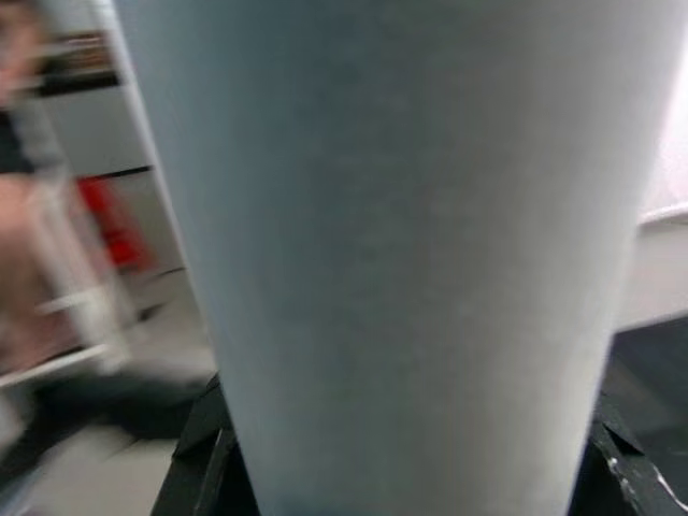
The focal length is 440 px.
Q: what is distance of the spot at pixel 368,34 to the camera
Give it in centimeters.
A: 4.1 centimeters
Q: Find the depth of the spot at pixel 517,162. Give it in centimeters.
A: 4.5 centimeters
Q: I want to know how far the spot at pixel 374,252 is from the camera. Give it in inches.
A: 1.9 inches
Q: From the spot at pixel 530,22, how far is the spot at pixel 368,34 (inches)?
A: 0.6 inches
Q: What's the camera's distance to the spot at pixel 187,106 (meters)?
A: 0.048 meters
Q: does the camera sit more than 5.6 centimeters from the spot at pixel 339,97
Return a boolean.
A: False
